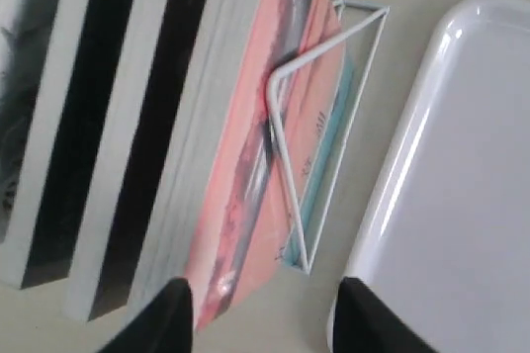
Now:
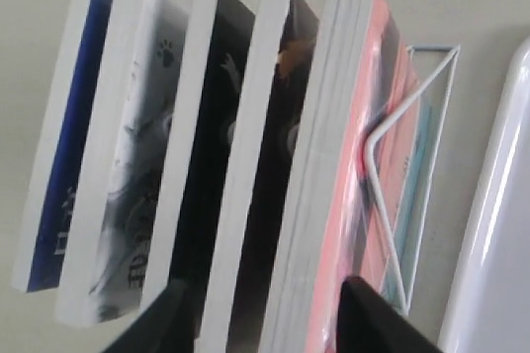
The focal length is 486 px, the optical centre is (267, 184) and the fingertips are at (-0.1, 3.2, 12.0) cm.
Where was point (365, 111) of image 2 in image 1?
[271, 40]
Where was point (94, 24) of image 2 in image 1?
out of view
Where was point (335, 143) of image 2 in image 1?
[231, 69]
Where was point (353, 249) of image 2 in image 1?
[249, 193]
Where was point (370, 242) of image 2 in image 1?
[272, 192]
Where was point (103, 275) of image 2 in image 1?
out of view
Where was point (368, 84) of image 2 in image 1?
[276, 10]
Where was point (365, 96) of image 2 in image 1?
[271, 23]
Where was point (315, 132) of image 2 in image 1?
[211, 53]
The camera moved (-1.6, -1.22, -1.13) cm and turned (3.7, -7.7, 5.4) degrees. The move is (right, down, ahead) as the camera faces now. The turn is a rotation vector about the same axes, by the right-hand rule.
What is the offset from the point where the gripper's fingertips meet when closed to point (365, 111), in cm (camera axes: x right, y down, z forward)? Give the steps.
Match in image 1: (271, 40)
Lens distortion: small
Corrected for the turn = (271, 40) rotated by (-3.7, 7.7, -5.4) degrees = (324, 70)
Shift in x = 324 - 365 = -41 px
Pixels from centre = 324 - 267 = 57 px
Depth = (focal length · move right - pixels from centre · move ahead) / shift = (486 · (-1.6) - 57 · (-1.13)) / (-41) = (-777.6 - (-64.41)) / (-41) = -713.19 / (-41) = 17.4 cm
Right of the camera = (x - centre x) · depth / focal length = (365 - 267) · 17.4 / 486 = 3.5 cm
Down from the camera = (y - centre y) · depth / focal length = (111 - 184) · 17.4 / 486 = -2.6 cm
From the fingertips = (right, down, depth) - fingertips = (3.5, -2.6, 17.4) - (-0.1, 3.2, 12.0) = (3.6, -5.8, 5.4) cm
Would the fingertips close on that exact spot? no
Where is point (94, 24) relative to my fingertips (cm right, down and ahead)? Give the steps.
Match in image 1: out of view, so can't triangulate
Depth by eye ≈ 22.5 cm
Right of the camera = (x - centre x) · depth / focal length = (94 - 267) · 22.5 / 486 = -8.0 cm
Down from the camera = (y - centre y) · depth / focal length = (24 - 184) · 22.5 / 486 = -7.4 cm
From the fingertips = (right, down, depth) - fingertips = (-8.0, -7.4, 22.5) - (-0.1, 3.2, 12.0) = (-7.9, -10.6, 10.5) cm
Would the fingertips close on that exact spot? no
